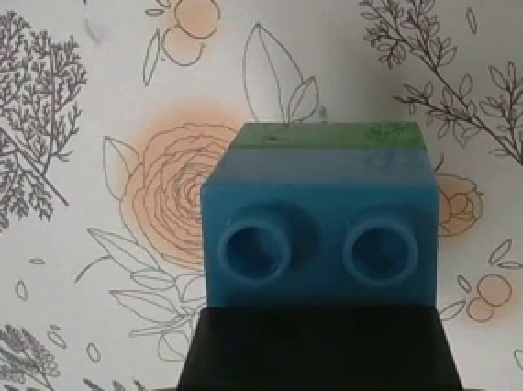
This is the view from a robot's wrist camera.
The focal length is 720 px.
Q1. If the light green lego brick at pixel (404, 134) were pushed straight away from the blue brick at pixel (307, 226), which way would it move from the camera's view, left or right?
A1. Right

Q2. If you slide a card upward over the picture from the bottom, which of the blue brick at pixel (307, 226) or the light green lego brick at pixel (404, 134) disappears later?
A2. The light green lego brick

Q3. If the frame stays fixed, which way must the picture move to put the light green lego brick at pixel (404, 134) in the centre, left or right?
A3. Left

